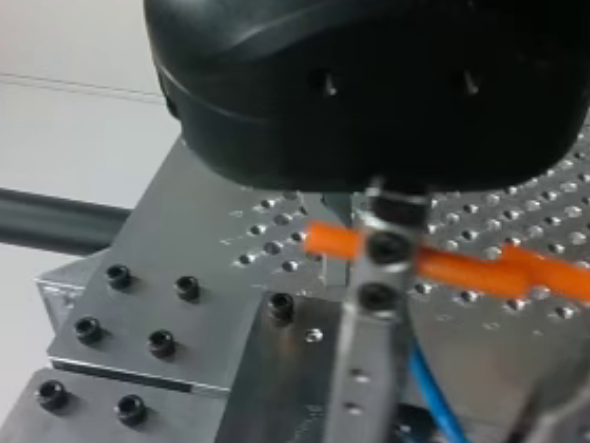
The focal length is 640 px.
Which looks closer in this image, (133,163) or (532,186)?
(532,186)

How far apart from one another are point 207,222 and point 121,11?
4.313 ft

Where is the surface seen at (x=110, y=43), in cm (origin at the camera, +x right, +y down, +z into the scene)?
(-43.8, -42.3, 154.7)

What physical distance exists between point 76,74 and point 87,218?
4.615 ft

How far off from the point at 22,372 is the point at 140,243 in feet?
3.025

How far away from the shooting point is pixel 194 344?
0.255 meters

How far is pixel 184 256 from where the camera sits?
292mm

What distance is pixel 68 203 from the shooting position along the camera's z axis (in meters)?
0.360

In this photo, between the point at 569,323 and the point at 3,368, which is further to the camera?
the point at 3,368

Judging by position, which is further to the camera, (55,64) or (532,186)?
(55,64)

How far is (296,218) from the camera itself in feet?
1.026

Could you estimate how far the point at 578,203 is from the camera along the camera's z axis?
1.067 ft

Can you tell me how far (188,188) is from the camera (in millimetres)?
328

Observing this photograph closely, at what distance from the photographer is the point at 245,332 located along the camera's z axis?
0.850 feet

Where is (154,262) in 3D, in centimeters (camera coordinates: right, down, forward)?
(-6.3, 1.8, 28.8)

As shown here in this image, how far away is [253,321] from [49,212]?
157 millimetres

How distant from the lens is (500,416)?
9.21 inches
